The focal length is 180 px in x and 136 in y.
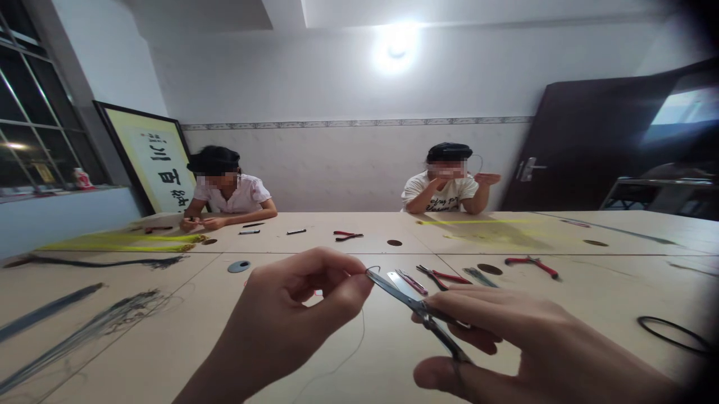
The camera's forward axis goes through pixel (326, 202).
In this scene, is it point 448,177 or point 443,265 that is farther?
point 448,177

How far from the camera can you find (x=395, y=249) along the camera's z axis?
0.62 metres

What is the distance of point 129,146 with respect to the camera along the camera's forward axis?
1.53 metres

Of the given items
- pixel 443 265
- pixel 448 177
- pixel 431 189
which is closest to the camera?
pixel 443 265

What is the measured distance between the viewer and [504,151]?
186.6 cm

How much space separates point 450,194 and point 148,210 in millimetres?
2673

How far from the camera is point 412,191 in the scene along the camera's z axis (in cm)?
111.4

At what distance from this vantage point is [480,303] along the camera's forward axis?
4.11 inches

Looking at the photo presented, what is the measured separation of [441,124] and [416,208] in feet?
4.89

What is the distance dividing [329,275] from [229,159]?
1.01 meters

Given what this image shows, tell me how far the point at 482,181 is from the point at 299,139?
174.3cm

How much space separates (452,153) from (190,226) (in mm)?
1387

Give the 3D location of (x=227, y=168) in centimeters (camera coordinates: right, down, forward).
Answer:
(-51.8, -23.7, 93.1)

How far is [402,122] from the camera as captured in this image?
180.7 centimetres

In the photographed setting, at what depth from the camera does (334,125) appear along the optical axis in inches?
73.70

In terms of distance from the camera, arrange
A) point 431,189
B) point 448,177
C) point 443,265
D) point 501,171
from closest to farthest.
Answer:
point 443,265 < point 448,177 < point 431,189 < point 501,171

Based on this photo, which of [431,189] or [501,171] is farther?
[501,171]

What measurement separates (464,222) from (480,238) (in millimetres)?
199

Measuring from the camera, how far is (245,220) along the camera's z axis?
3.137ft

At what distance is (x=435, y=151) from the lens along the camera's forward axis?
0.98 m

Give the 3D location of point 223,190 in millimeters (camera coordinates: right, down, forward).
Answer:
(-602, -94, 1047)

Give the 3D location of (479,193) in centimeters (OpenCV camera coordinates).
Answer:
(77.3, -6.0, 89.1)
